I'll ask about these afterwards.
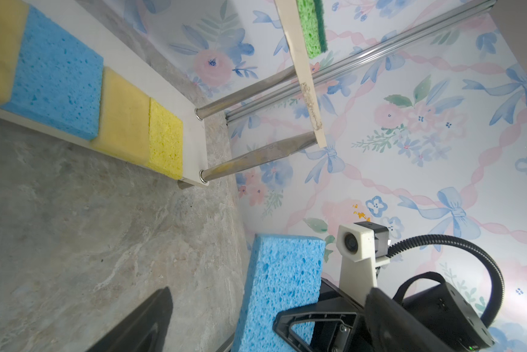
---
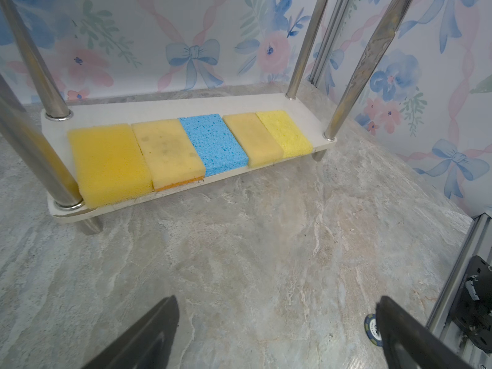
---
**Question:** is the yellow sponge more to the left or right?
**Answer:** Left.

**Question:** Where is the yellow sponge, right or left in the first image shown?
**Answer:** Left.

